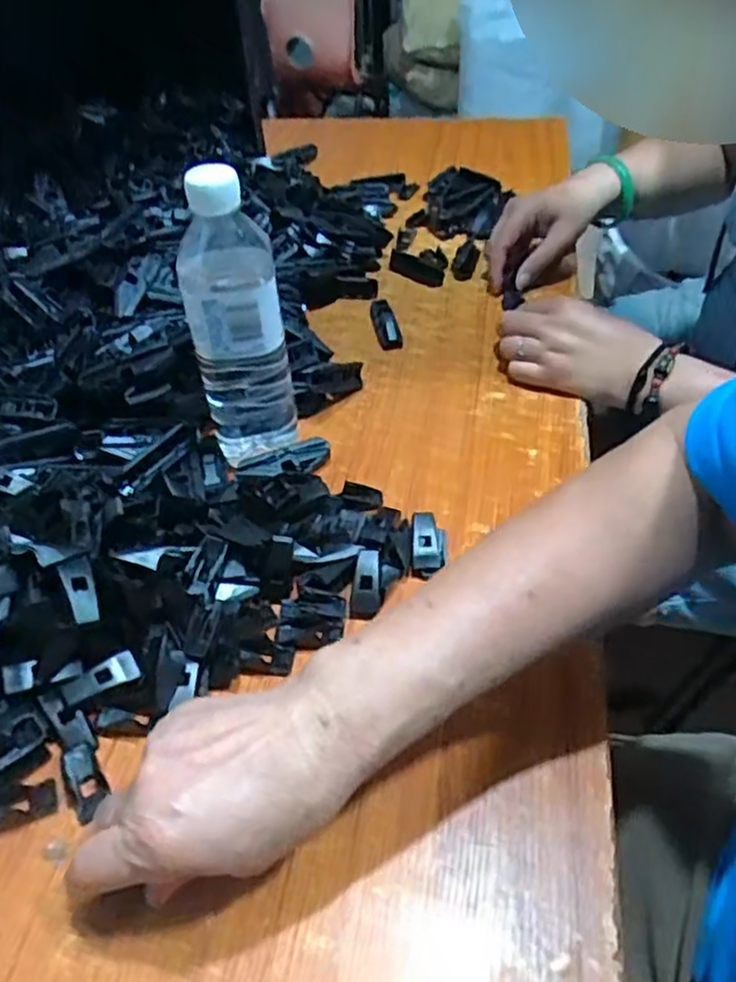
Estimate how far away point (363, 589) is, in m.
0.445
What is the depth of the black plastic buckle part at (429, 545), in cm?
47.7
